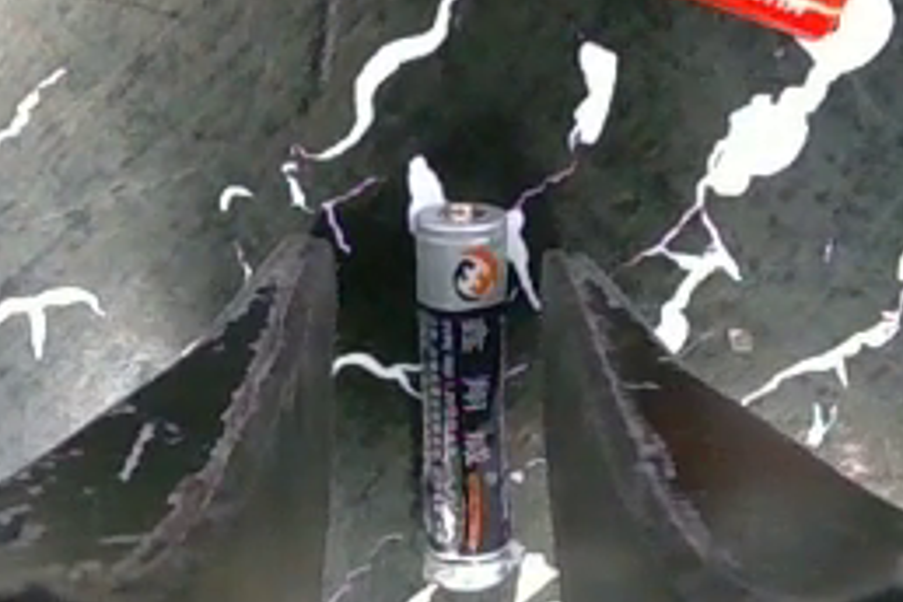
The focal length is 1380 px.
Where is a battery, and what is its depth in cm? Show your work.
Location: (460, 236)
Opposite edges: (459, 203), (472, 588)
Size in the image = sqrt((472 - 459)**2 + (588 - 203)**2) = 385 px
True size ~ 4.3 cm
Depth = focal length * true size / size in the image = 1380 * 4.3 / 385 = 15.4 cm
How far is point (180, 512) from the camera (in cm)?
8.0
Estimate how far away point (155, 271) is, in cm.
15.2
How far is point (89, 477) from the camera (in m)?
0.09
